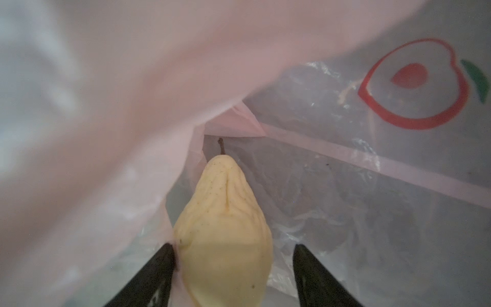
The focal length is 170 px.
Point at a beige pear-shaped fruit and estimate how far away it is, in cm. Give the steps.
Position in the image: (226, 207)
Edges: (173, 229), (271, 235)
Size in the image = √((271 - 173)² + (235 - 229)²) = 98 px
Real size ≈ 5.3 cm
Depth = focal length · real size / size in the image = 170 · 5.3 / 98 = 9.2 cm
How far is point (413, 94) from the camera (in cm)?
10.8
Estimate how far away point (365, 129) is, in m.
0.115
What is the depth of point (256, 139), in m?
0.135
